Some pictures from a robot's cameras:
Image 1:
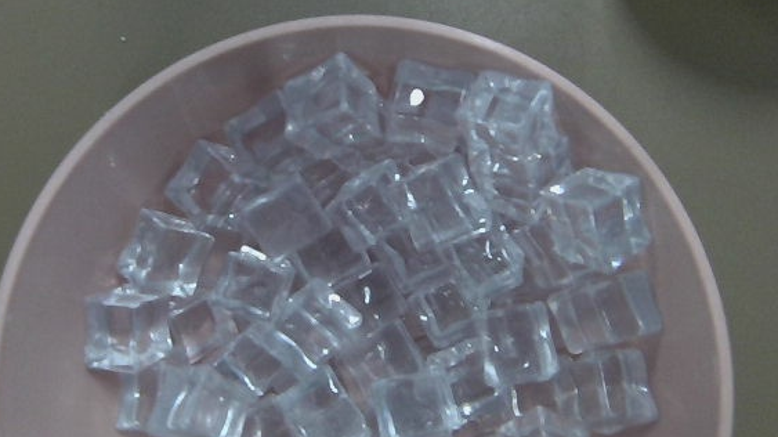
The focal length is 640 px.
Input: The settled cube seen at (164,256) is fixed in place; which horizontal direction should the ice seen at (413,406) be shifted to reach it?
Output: Left.
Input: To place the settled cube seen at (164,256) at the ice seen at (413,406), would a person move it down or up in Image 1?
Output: Down.
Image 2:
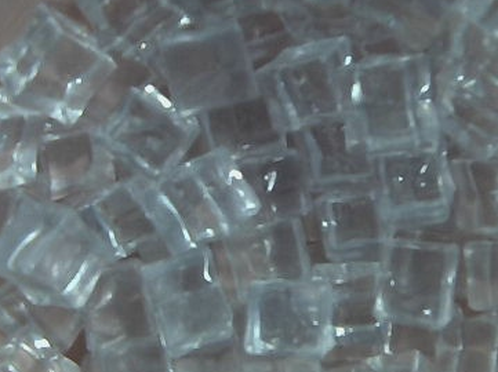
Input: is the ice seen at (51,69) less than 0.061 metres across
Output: Yes.
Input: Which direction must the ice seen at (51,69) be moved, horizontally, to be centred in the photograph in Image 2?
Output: Right.
